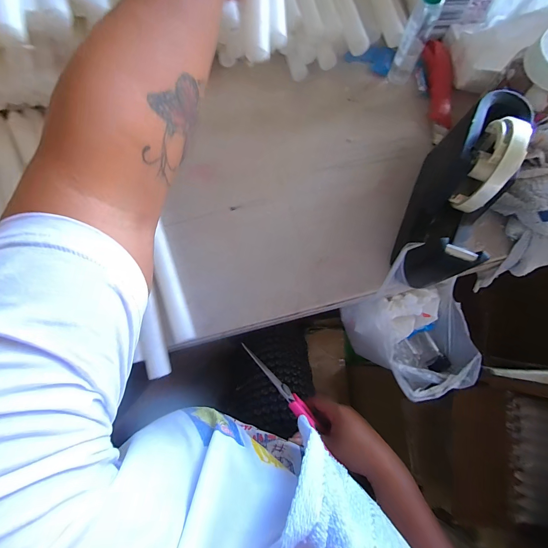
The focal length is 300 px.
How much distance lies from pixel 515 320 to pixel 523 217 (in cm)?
69.2

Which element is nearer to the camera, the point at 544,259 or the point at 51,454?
the point at 51,454

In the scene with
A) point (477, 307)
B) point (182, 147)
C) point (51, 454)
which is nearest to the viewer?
point (51, 454)

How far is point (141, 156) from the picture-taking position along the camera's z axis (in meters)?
0.192

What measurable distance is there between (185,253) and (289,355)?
26.6cm

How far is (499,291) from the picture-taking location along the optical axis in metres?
0.889

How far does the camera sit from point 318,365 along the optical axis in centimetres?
86.7

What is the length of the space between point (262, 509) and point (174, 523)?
56mm

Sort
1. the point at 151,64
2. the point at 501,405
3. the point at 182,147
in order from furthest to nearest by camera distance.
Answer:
1. the point at 501,405
2. the point at 182,147
3. the point at 151,64

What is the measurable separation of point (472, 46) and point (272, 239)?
344 millimetres

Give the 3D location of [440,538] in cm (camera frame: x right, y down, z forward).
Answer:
(18.7, 29.8, 33.7)

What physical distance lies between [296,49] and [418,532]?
1.984ft

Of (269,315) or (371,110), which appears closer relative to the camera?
(269,315)

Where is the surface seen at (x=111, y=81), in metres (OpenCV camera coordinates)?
(-0.095, -0.113, 0.175)

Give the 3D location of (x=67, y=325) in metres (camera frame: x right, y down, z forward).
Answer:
(-0.105, 0.026, 0.152)

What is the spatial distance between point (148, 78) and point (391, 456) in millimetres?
451

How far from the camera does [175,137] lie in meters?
0.214

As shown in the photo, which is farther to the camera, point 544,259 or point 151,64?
point 544,259

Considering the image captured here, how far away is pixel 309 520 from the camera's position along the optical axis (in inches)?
6.84

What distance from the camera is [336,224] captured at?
37.7 cm

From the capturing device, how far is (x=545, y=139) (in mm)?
335

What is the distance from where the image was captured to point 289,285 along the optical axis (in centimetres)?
37.1

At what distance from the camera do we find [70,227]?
0.164 m
